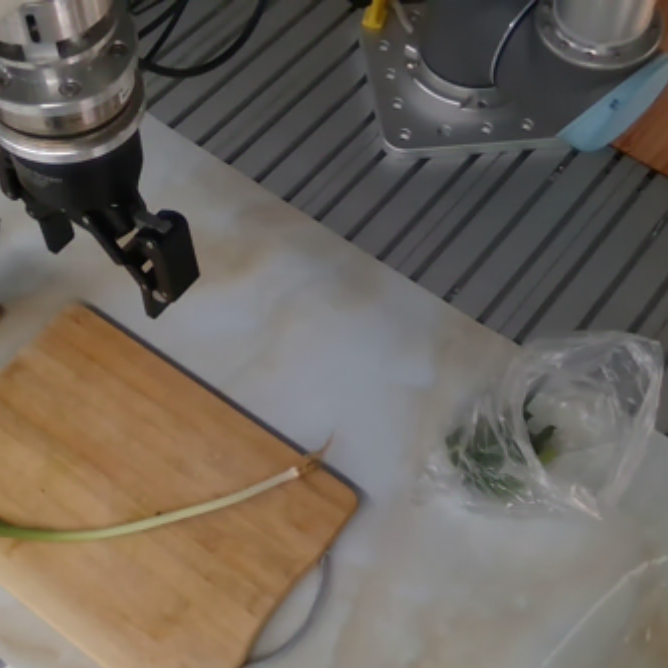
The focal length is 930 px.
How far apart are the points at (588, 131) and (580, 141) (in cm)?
1.8
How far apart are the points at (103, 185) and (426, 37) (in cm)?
58.4
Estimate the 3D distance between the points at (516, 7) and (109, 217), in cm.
53.7
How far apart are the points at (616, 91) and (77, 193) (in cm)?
55.3
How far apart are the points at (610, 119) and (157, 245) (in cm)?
51.9
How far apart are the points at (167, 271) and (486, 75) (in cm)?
53.0
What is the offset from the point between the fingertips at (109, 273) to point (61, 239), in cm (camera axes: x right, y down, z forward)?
-3.5, -2.5, 0.7
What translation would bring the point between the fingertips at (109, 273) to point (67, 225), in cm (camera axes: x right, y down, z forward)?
-3.0, -3.4, 0.4
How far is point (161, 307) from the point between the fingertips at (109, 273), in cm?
5.8
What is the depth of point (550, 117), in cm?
90.2
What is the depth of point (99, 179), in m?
0.517
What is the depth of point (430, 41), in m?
0.980
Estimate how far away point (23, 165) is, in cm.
51.4
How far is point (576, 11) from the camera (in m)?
0.799
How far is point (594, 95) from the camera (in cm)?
85.5
